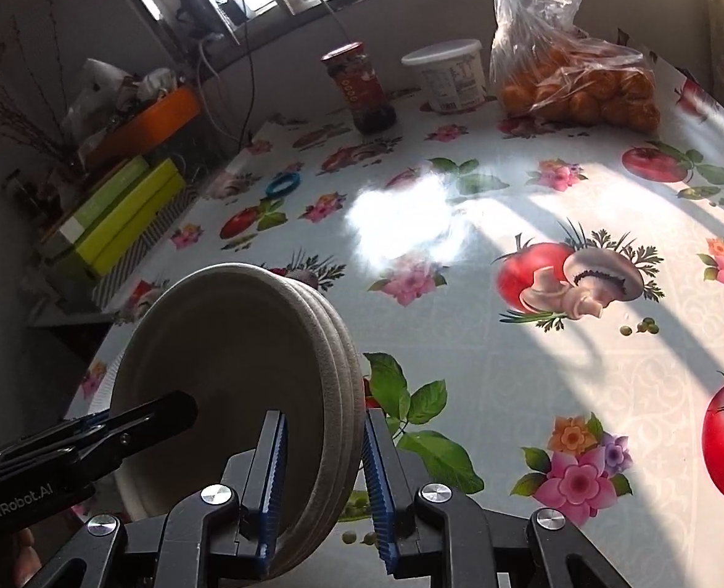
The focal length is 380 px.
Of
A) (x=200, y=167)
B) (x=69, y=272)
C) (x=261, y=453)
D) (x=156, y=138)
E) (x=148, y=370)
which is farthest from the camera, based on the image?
(x=200, y=167)

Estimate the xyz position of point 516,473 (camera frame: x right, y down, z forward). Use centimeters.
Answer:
(7.5, 8.2, 15.4)

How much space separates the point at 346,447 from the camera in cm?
10.0

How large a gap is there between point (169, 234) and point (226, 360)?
550 millimetres

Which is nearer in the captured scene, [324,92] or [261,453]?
[261,453]

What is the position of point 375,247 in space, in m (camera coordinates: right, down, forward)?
(0.012, -0.040, 0.322)

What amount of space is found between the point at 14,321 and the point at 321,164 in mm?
1054

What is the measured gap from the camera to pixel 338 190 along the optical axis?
0.430m

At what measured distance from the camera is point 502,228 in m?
0.275

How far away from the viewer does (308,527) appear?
93 millimetres

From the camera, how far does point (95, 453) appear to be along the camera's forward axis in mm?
102

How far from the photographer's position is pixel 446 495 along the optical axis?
0.076m

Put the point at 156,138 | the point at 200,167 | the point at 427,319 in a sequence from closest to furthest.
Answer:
the point at 427,319, the point at 156,138, the point at 200,167

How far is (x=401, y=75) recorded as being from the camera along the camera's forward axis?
60.2cm

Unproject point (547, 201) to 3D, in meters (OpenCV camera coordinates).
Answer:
(0.152, -0.076, 0.276)

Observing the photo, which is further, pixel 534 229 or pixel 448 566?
pixel 534 229

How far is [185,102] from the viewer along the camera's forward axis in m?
0.671

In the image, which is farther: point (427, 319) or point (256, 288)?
point (427, 319)

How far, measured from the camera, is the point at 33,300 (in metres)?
0.819

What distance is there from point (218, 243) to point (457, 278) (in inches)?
13.14

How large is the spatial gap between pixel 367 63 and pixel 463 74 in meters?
0.134

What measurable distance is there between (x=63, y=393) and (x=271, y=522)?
1291mm
